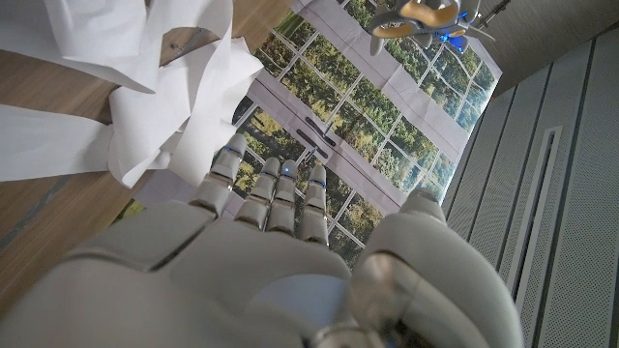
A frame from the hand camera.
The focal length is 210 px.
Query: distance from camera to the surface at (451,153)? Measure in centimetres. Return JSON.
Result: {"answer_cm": 82.3}
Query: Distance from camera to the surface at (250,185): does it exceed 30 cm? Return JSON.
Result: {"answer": true}
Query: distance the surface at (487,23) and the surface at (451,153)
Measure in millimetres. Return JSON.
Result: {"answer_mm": 1469}
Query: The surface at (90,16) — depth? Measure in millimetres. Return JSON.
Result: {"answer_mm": 145}
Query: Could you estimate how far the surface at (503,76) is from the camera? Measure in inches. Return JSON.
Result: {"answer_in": 72.1}
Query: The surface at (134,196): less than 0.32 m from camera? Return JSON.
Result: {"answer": false}
